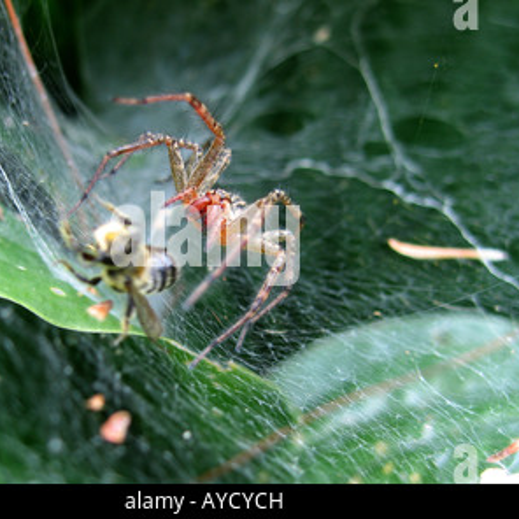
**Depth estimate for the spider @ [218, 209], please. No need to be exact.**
9cm, roughly.

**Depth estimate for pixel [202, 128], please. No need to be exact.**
9cm, roughly.

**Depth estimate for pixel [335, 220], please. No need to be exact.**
10cm, roughly.

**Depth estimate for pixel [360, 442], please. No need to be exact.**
7cm, roughly.

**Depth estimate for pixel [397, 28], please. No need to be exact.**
11cm, roughly.

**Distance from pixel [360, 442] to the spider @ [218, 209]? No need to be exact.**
Estimated: 3cm.

